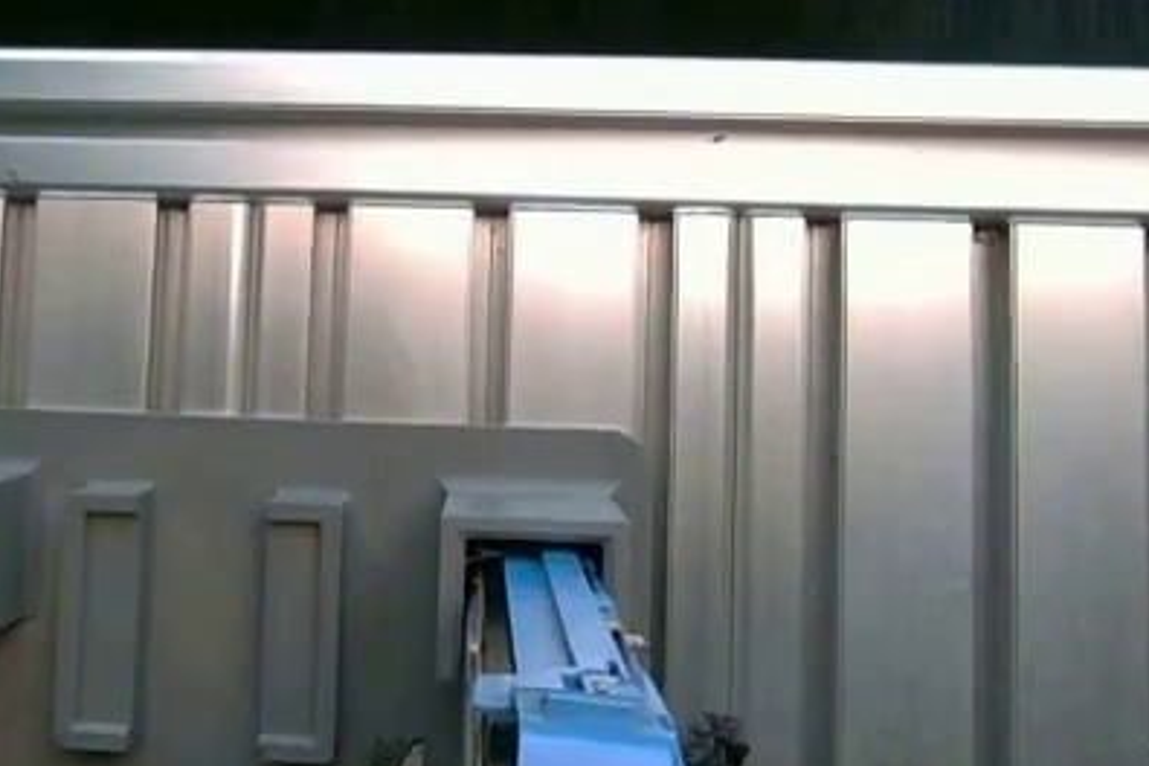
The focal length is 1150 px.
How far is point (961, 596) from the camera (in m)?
0.270
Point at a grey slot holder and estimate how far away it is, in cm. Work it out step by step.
Pixel: (300, 616)
Edge pixels: (293, 764), (305, 492)
Size in pixels = sqrt((305 - 293)**2 + (764 - 492)**2) = 272 px
True size ~ 6.1 cm
Depth = focal length * true size / size in pixels = 1150 * 6.1 / 272 = 25.8 cm
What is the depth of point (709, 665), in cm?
27.2
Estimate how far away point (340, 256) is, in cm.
28.1
